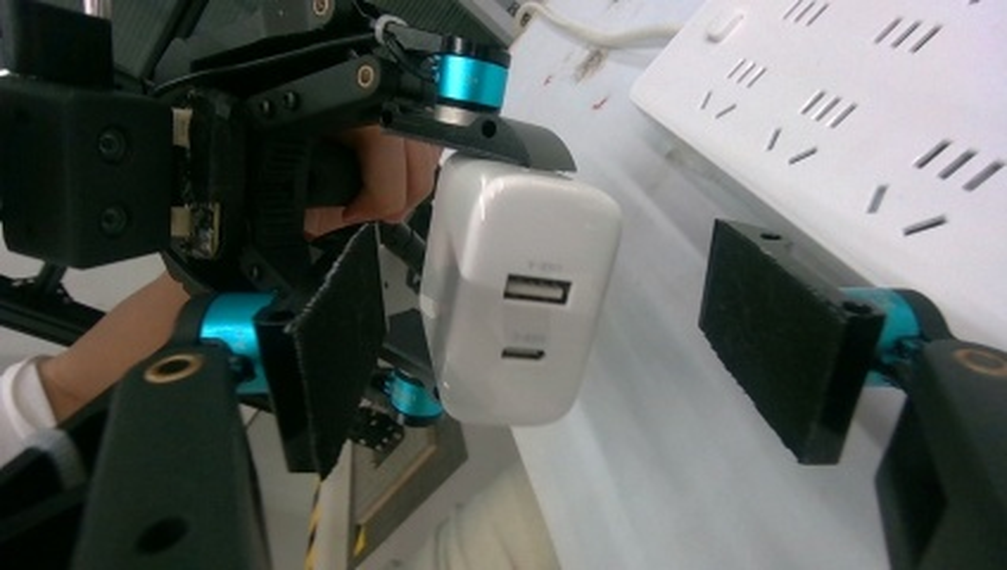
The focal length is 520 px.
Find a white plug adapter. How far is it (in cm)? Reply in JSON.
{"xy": [526, 226], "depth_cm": 8.8}
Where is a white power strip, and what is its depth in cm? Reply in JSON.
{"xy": [834, 96], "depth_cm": 14.8}
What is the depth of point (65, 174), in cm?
12.1
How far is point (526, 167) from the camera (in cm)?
10.2
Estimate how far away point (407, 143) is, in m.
0.192
